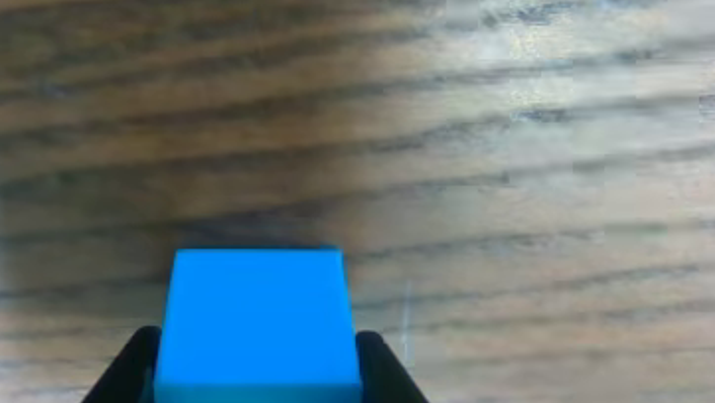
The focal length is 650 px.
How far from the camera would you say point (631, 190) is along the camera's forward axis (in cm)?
10.1

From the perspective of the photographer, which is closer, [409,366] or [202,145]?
[202,145]

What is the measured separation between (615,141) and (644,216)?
0.01m

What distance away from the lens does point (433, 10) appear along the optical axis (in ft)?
0.27

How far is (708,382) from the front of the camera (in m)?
0.12

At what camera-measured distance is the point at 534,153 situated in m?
0.10

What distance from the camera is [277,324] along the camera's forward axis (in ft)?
0.28

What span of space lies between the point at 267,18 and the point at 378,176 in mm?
28

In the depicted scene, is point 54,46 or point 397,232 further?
point 397,232

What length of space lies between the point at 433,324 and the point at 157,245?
1.86 inches

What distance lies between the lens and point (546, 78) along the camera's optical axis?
0.292 feet

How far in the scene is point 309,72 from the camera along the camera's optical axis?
0.277 feet

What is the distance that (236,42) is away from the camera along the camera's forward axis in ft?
0.27

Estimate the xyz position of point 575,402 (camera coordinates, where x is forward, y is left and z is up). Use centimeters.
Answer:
(12.5, -3.8, -3.6)

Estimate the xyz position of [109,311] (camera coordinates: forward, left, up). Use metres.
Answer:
(0.102, 0.041, -0.018)

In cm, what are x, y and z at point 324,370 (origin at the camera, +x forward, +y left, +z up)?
(7.9, 0.4, -2.0)

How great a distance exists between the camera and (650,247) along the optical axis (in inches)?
4.21

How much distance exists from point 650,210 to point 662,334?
0.087ft
